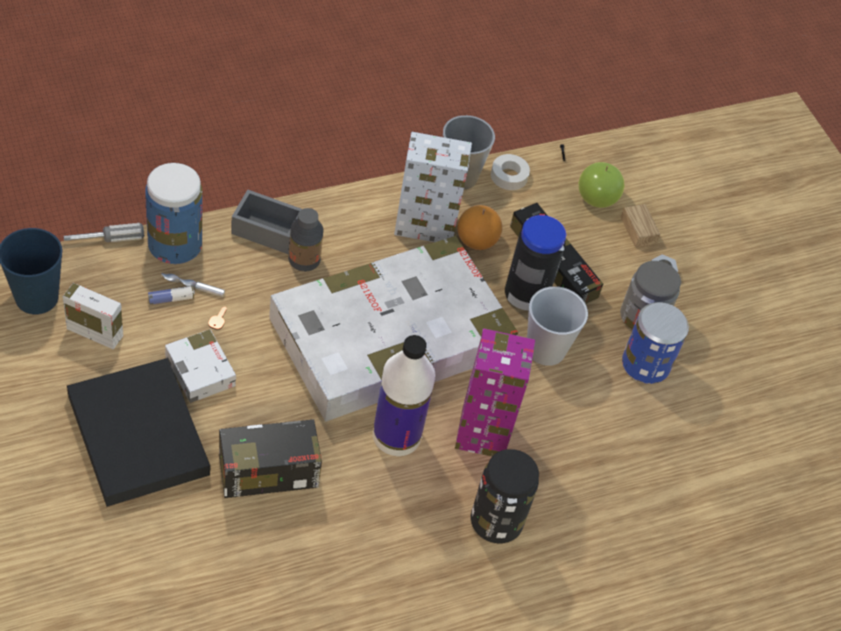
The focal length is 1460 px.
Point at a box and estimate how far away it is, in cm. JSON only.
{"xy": [93, 315], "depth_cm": 203.3}
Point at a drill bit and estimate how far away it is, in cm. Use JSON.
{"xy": [195, 285], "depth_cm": 215.2}
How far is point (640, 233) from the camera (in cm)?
229.7
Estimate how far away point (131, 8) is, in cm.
354.0
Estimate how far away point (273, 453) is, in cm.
192.7
